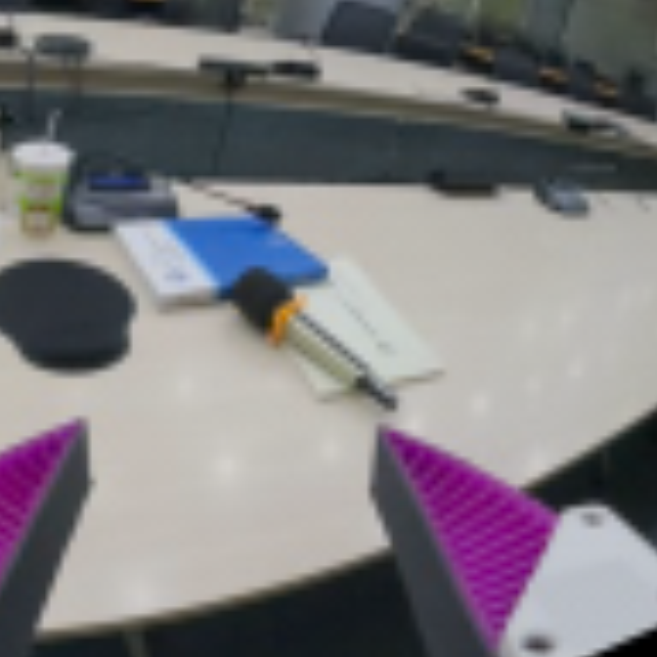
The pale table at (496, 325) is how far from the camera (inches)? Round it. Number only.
41
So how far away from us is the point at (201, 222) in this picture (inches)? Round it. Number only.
39
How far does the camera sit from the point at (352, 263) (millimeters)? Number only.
1029
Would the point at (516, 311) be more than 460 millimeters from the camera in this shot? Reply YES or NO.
YES
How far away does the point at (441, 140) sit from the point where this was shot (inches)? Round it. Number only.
126
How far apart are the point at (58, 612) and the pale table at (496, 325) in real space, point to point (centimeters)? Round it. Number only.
83
